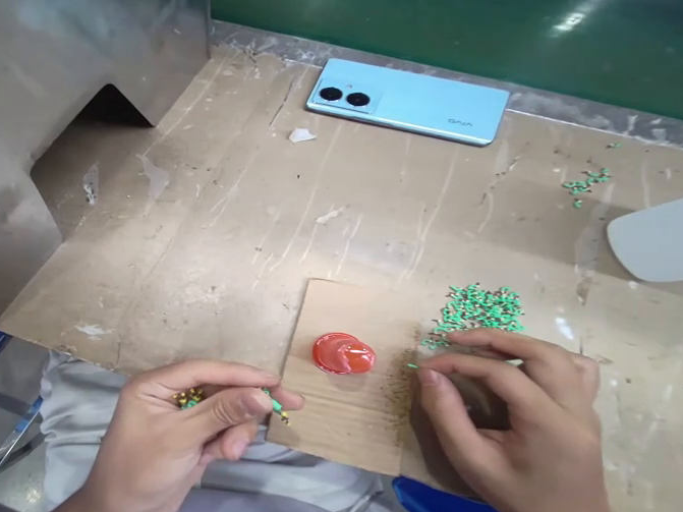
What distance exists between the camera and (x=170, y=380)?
0.14 meters

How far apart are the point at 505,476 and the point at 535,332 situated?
0.14 m

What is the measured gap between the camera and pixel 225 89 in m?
0.30

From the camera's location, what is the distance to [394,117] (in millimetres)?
331

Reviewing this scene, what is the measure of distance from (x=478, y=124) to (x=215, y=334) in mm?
324

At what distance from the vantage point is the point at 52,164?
0.22 meters

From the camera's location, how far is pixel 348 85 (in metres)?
0.33

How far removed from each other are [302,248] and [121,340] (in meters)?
0.17

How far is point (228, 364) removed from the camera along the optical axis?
152 millimetres

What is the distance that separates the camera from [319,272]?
0.27 meters

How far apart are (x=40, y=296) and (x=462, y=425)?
30.6cm

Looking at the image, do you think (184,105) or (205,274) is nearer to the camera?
(205,274)

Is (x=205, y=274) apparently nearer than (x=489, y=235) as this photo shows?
Yes

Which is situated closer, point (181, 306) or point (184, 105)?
point (181, 306)

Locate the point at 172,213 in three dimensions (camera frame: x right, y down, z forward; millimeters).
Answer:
(-135, -49, 241)

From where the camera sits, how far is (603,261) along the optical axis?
13.67 inches

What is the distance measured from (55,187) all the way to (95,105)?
0.11 metres

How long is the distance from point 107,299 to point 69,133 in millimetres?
211

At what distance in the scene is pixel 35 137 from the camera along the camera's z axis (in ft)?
0.46

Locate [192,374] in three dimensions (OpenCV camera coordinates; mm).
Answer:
(-74, 83, 146)

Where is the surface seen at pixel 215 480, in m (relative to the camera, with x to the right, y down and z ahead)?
(-0.106, 0.274, 0.251)
